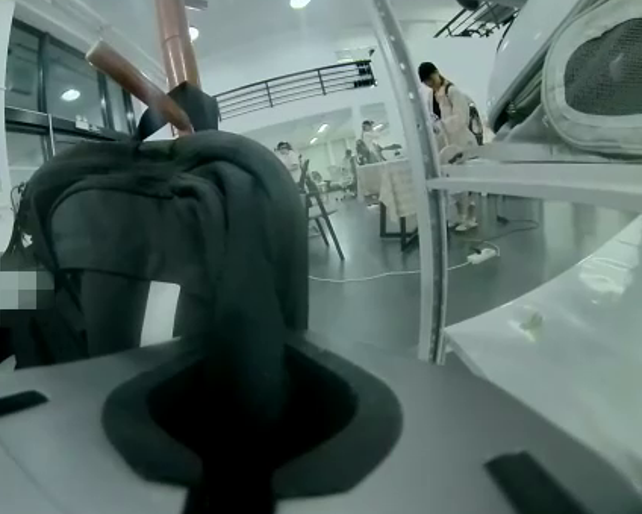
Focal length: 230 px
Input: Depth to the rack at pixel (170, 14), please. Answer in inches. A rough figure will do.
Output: around 4 in
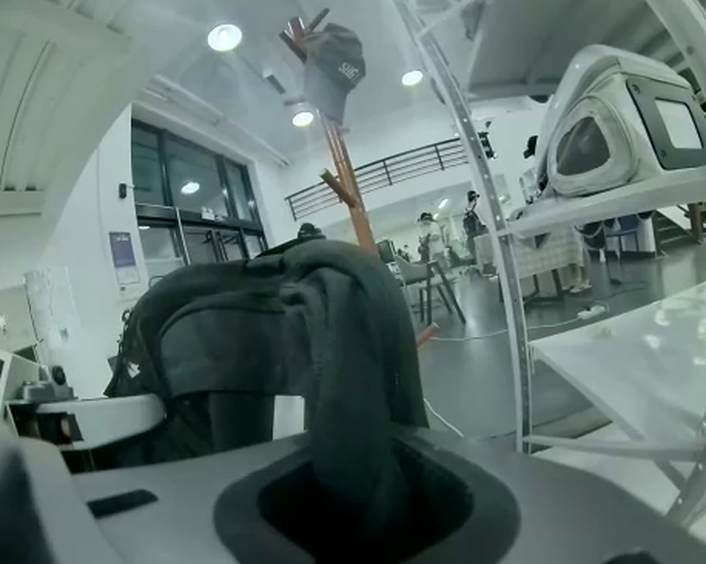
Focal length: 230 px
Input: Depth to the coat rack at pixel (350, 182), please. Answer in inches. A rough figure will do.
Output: around 18 in
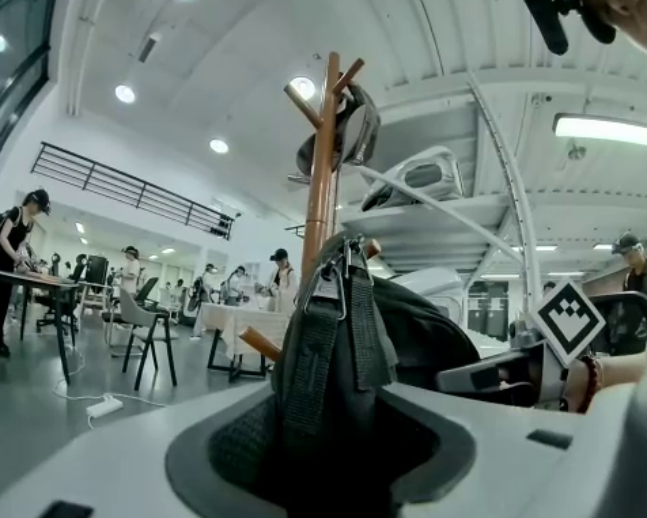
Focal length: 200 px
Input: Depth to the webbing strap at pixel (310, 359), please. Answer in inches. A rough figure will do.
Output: around 3 in
